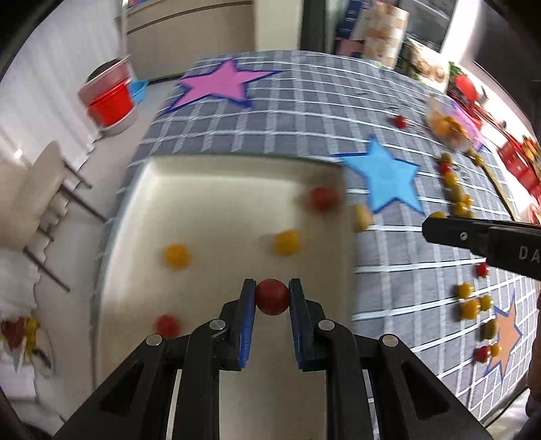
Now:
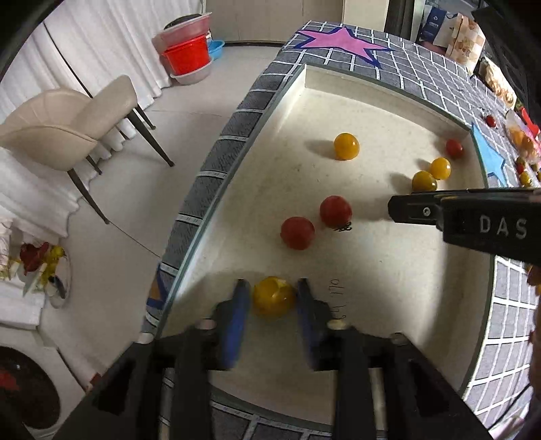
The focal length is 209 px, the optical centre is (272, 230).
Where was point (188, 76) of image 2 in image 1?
[115, 126]
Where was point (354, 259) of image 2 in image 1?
hidden
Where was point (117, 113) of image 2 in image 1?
[48, 191]
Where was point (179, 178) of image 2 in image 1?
hidden
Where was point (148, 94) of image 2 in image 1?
[82, 152]
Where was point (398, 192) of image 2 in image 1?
[237, 285]
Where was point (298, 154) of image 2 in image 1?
[150, 266]
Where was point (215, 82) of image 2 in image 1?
[141, 128]
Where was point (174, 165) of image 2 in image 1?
hidden
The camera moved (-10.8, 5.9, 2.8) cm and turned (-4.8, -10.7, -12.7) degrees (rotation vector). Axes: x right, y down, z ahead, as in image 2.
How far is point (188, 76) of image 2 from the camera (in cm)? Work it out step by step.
Match in image 1: (115, 126)
Lens distortion: too large to triangulate
Depth by eye: about 106.5 cm
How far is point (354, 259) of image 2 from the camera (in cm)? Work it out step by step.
Match in image 1: hidden, so can't triangulate
Depth by eye: about 13.2 cm
